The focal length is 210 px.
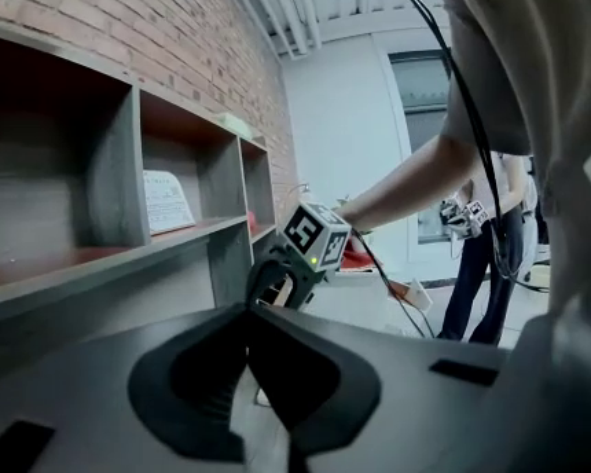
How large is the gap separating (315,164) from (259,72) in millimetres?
1102

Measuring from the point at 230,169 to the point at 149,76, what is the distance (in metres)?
0.307

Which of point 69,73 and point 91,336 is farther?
point 91,336

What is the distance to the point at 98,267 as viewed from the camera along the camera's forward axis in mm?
142

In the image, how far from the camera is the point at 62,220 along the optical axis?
0.176 metres

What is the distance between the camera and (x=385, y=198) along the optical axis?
31.9 centimetres

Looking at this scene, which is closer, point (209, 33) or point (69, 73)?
point (69, 73)

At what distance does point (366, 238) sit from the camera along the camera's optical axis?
3.883 feet

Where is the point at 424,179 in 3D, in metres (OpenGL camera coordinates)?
(0.188, 0.075, -0.283)

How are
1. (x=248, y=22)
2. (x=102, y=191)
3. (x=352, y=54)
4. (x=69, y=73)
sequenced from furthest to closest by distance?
(x=352, y=54)
(x=248, y=22)
(x=102, y=191)
(x=69, y=73)

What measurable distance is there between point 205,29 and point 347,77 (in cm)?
178.7

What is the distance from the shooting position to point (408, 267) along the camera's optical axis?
2.137 meters

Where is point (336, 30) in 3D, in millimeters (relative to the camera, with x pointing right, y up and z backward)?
(567, 2110, -1617)

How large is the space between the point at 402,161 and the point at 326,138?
0.777 m

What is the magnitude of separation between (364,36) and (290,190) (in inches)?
75.73

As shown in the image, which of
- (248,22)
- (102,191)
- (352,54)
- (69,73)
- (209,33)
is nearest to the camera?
(69,73)

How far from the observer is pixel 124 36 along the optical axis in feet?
0.709

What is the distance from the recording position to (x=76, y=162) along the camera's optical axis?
18.7cm

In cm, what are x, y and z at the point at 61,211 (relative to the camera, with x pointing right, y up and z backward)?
(-31.9, 2.3, -17.3)

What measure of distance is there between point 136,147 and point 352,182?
2.050m

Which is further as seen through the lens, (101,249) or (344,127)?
(344,127)

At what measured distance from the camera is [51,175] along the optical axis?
0.499ft

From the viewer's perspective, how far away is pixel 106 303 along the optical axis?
25.0 centimetres
